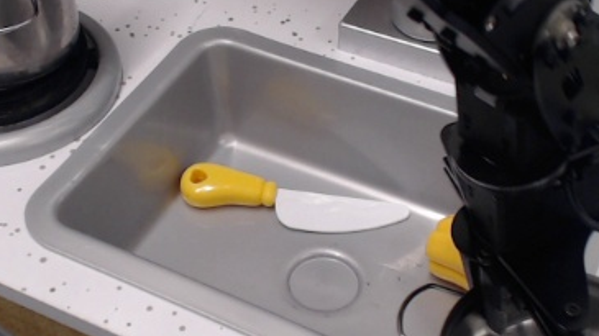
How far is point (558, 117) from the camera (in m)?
0.296
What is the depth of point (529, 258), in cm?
35.9
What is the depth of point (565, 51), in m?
0.276
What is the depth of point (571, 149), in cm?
31.8
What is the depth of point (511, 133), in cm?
31.1
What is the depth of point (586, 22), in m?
0.276
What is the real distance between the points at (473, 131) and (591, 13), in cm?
6.5
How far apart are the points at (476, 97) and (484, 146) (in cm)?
2.3
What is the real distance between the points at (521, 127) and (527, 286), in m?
0.073
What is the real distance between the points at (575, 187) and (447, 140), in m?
0.067
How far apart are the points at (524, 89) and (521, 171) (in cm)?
3.1
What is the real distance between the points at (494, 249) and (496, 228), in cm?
1.6
